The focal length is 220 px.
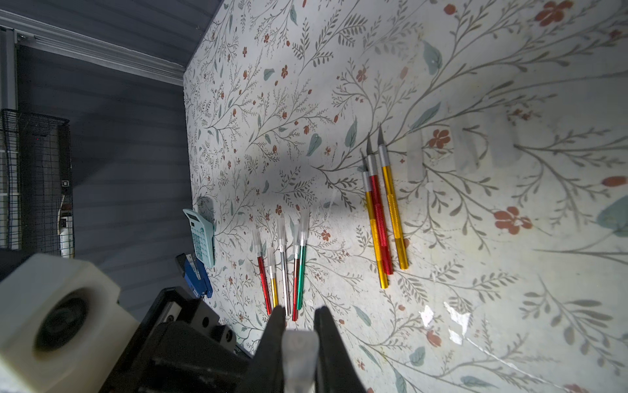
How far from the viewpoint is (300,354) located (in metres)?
0.068

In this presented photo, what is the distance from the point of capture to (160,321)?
141 mm

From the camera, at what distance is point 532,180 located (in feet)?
0.482

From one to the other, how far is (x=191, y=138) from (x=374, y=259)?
0.646 metres

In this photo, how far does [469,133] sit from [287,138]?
22.8 centimetres

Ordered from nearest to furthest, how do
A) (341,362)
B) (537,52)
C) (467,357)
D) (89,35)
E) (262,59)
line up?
1. (341,362)
2. (537,52)
3. (467,357)
4. (262,59)
5. (89,35)

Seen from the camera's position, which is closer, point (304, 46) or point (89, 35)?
point (304, 46)

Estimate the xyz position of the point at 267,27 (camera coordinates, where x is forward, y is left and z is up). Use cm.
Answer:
(36.1, 5.9, 25.2)

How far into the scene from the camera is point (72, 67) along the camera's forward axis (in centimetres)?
60.1

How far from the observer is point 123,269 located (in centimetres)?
61.5

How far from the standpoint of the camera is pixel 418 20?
0.637 feet

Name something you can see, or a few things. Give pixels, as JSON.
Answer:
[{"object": "clear cap", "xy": [299, 353]}]

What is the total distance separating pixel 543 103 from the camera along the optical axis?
0.142 m

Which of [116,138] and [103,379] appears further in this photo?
[116,138]

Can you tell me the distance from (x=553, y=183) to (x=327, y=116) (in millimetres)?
206

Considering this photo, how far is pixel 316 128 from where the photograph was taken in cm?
29.0

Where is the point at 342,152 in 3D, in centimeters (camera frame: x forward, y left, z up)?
(26.2, -4.5, 4.5)

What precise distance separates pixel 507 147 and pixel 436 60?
0.285 feet
